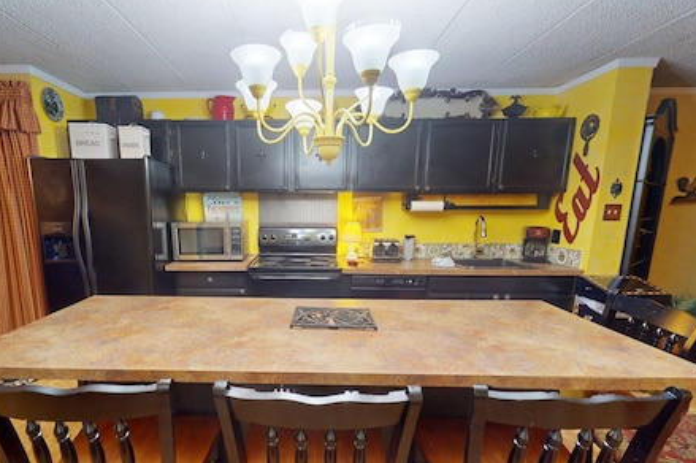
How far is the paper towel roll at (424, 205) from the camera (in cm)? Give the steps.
Edges: (407, 206), (445, 206)
Physical size ≈ 34.6 cm
Apparent size = 445 - 407 = 38 px
Focal length ≈ 370 px
Distance = focal length × physical size / apparent size = 370 × 34.6 / 38 = 336.9 cm
